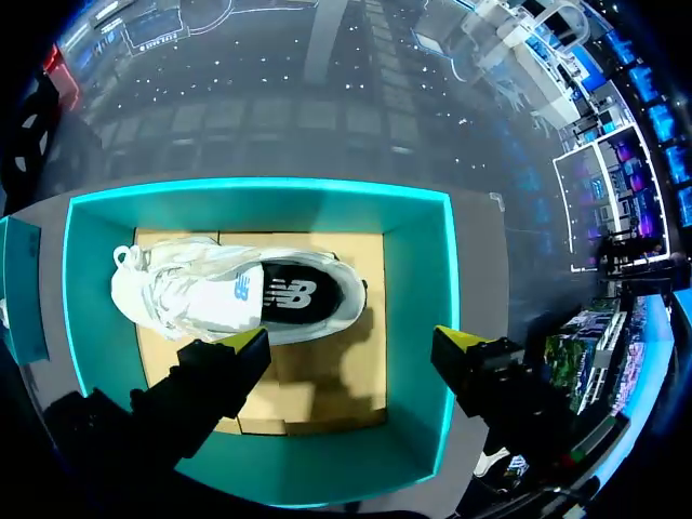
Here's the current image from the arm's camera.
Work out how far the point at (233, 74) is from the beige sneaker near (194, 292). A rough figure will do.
Looks like 387 mm.
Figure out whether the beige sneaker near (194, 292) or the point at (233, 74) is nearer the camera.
The beige sneaker near (194, 292).
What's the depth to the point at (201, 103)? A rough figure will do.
It's 264 mm away.
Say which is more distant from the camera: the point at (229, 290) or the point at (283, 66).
Looks like the point at (283, 66).
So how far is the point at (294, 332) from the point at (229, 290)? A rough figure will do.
Around 64 mm, point to point.
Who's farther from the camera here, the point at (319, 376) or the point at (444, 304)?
I think the point at (319, 376).
